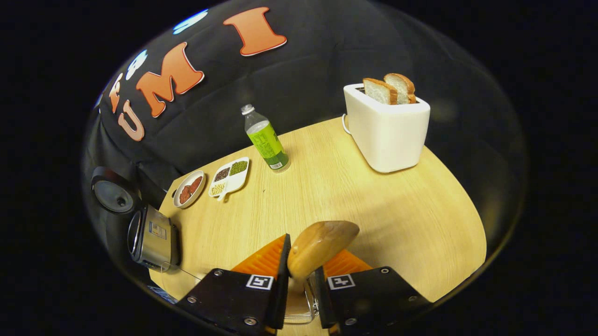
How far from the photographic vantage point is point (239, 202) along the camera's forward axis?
14.25 inches

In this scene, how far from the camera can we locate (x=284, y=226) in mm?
271

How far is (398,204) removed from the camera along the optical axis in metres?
0.22

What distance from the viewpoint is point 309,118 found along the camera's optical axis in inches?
21.56

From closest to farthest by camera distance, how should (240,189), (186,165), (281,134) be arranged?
(240,189) < (281,134) < (186,165)

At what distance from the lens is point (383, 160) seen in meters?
0.24

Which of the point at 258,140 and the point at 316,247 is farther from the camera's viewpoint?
the point at 258,140

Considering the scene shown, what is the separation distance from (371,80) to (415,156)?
185 mm

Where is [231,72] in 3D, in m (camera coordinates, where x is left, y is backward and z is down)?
(0.238, -0.362, -0.388)

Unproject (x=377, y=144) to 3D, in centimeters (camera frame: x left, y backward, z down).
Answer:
(-13.1, -22.7, -5.2)

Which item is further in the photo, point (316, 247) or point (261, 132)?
point (261, 132)

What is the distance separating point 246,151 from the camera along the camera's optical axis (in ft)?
1.84

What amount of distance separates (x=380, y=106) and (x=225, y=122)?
1.806 ft

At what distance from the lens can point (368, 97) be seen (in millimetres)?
210

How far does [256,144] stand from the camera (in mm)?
330

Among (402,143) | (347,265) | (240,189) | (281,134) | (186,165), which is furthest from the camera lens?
(186,165)

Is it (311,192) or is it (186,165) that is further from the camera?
(186,165)

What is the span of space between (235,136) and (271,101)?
231 millimetres

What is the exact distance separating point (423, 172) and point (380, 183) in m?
0.11

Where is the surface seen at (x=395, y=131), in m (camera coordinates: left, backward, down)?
(-0.149, -0.190, -0.071)

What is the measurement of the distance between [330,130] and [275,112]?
8.76 inches

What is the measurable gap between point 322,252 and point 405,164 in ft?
0.84

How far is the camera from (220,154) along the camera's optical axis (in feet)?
2.09
